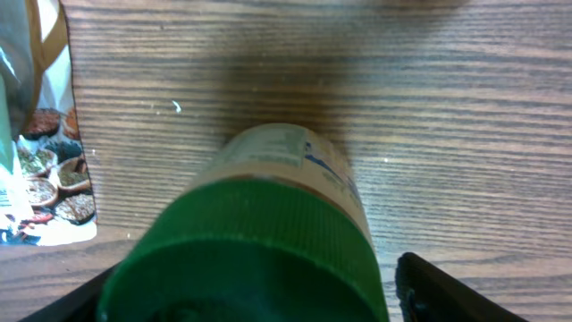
If the packet at (48, 216) tows the green lid at (251, 254) behind it, which way is the pair heading in the image, left or right? -> left
To crop the packet at (48, 216) out of this picture while leaving the green lid at (251, 254) in, which edge, left or right, should the crop come from? -> left
If the gripper always grabs whichever remaining object is closest to the camera, would it grab the green lid at (251, 254) later than the packet at (48, 216)? -> no
